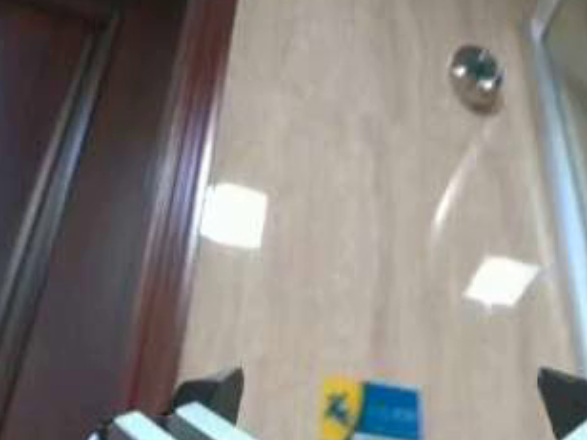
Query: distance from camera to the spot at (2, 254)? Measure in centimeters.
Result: It's roughly 80.8 centimeters from the lens.
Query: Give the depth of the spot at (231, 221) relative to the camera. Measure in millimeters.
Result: About 779 millimeters.
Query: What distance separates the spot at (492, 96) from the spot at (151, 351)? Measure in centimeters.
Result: That's roughly 61.9 centimeters.
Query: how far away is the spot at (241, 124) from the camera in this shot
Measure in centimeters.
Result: I'd say 85.7 centimeters.
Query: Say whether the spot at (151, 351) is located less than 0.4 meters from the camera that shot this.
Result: Nope.
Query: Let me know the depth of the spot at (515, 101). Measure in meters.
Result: Roughly 0.995 meters.
